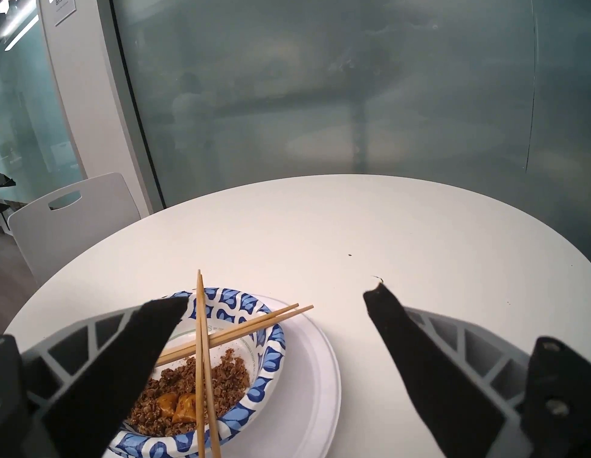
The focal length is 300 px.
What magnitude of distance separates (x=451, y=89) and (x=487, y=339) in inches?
31.68

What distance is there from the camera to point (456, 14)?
1.991 ft

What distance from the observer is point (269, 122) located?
954 mm

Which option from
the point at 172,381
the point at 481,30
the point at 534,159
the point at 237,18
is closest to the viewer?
the point at 172,381

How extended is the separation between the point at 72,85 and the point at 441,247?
1.605 metres

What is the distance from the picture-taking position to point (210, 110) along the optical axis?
1018mm

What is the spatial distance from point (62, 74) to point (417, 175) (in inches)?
63.00

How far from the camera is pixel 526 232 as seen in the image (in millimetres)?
449

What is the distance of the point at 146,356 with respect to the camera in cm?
8.1

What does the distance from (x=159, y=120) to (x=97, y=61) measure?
0.357 metres

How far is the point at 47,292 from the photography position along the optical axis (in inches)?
17.68

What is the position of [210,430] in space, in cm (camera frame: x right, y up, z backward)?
(-5.4, -13.2, -17.6)

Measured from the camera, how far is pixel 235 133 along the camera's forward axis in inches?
40.36

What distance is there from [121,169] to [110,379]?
1.444 meters

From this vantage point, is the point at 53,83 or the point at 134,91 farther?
the point at 53,83

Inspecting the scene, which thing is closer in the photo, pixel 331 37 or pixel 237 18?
pixel 331 37

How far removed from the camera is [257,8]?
78.6 cm

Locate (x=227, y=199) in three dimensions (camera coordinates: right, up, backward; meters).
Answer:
(-0.176, 0.079, -0.759)

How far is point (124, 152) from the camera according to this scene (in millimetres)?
1196

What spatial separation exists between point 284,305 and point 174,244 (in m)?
0.331

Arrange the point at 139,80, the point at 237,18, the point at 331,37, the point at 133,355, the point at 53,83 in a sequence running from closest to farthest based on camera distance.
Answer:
1. the point at 133,355
2. the point at 331,37
3. the point at 237,18
4. the point at 139,80
5. the point at 53,83

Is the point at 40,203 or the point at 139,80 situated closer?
the point at 40,203

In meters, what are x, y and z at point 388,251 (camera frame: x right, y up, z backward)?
(0.144, -0.034, -0.457)
